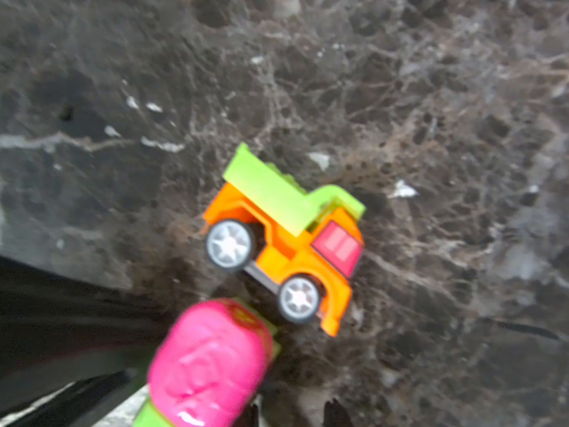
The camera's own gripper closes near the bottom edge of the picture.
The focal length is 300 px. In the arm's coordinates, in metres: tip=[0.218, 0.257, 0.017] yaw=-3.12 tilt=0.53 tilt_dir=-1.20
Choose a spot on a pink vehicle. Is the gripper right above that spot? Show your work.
Pink vehicle: pixel (219, 349)
Where the gripper would land: (292, 401)
Offset right in the image ≈ -0.010 m
Offset up in the image ≈ 0.025 m
Image right, in the arm's axes = (cos(yaw), sin(yaw)) = (cos(-3.12), sin(-3.12)) = (-1.000, -0.022)
Image up, in the arm's axes = (-sin(yaw), cos(yaw)) = (0.022, -1.000)
Move = offset right × image right + offset up × image up = -0.010 × (-1.000, -0.022) + 0.025 × (0.022, -1.000) = (0.011, -0.025) m
New position = tip + move = (0.218, 0.257) + (0.011, -0.025) = (0.229, 0.232) m
Length of the move = √(0.011² + (-0.025)²) = 0.027 m
Lined up (within 0.02 m)? 0.027 ≥ 0.02, so no
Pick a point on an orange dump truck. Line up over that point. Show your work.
Orange dump truck: pixel (309, 246)
Where the gripper would land: (292, 401)
Offset right in the image ≈ 0.009 m
Offset up in the image ≈ 0.049 m
Image right, in the arm's axes = (cos(yaw), sin(yaw)) = (cos(-3.12), sin(-3.12)) = (-1.000, -0.022)
Image up, in the arm's axes = (-sin(yaw), cos(yaw)) = (0.022, -1.000)
Move = offset right × image right + offset up × image up = 0.009 × (-1.000, -0.022) + 0.049 × (0.022, -1.000) = (-0.008, -0.049) m
New position = tip + move = (0.218, 0.257) + (-0.008, -0.049) = (0.210, 0.208) m
Length of the move = √((-0.008)² + (-0.049)²) = 0.050 m
Lined up before the move (within 0.02 m)? 0.050 ≥ 0.02, so no
